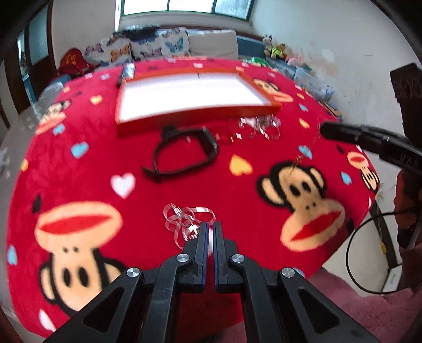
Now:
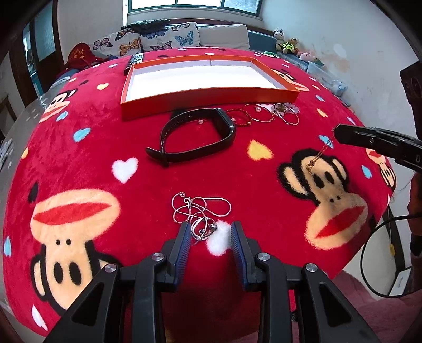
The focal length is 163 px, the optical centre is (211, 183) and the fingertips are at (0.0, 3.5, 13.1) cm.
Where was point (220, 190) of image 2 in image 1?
[205, 202]
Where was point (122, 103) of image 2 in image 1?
[117, 121]
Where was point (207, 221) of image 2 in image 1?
[196, 229]
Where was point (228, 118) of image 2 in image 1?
[212, 138]
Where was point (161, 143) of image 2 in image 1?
[154, 163]
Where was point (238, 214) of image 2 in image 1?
[221, 222]
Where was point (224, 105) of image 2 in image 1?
[210, 121]
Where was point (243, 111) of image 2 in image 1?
[227, 128]
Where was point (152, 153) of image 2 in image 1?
[147, 171]
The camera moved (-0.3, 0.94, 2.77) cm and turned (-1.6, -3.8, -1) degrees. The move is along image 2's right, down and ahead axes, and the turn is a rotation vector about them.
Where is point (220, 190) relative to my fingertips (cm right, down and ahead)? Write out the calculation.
Same point in image 1: (205, 202)
Lens distortion: small
Without the rotation = (205, 202) rotated by (1.6, 3.8, 1) degrees = (216, 197)
Shift in y = 197 - 190 = 7 px, too small to triangulate
Depth: about 14.7 cm
Right of the camera = (x - centre x) * depth / focal length = (220 - 211) * 14.7 / 163 = 0.8 cm
Down from the camera = (y - centre y) * depth / focal length = (190 - 183) * 14.7 / 163 = 0.6 cm
Offset = (right, down, depth) - fingertips = (0.8, 0.6, 14.7) - (0.0, 3.5, 13.1) = (0.8, -2.9, 1.6) cm
Between the fingers? no
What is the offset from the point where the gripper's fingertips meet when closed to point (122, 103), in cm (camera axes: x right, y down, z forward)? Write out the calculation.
Same point in image 1: (117, 121)
Lens distortion: too large to triangulate
Depth: about 16.6 cm
Right of the camera: about -11.3 cm
Down from the camera: about -10.3 cm
Offset = (right, down, depth) - fingertips = (-11.3, -10.3, 16.6) - (0.0, 3.5, 13.1) = (-11.3, -13.8, 3.5) cm
Between the fingers? no
